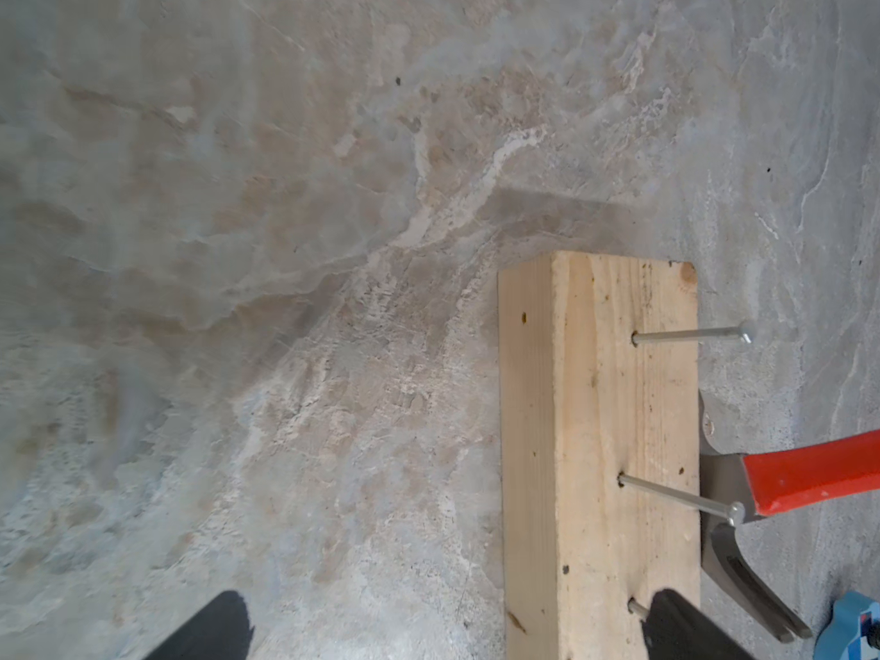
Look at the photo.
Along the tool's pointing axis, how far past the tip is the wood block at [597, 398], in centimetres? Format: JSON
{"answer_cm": 7.9}

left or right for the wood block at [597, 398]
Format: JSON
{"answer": "right"}

